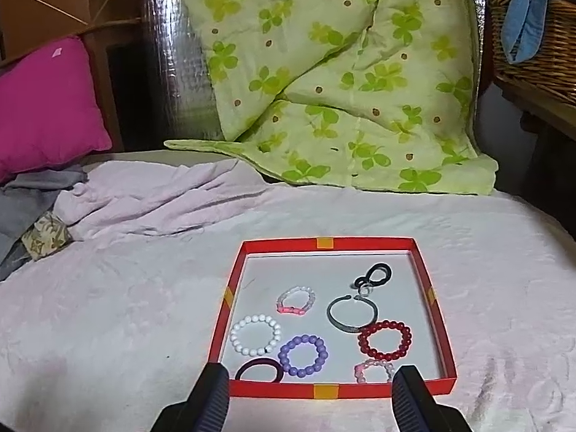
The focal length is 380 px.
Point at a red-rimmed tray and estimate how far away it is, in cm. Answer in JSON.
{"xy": [442, 330], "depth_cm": 42.6}
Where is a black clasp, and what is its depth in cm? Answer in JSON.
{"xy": [374, 275], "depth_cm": 54.0}
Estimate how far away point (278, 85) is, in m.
0.918
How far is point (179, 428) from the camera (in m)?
0.087
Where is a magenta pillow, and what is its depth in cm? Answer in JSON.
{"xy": [39, 109], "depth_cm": 70.2}
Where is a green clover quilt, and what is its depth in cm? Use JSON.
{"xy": [325, 23], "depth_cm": 82.5}
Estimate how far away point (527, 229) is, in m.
0.659
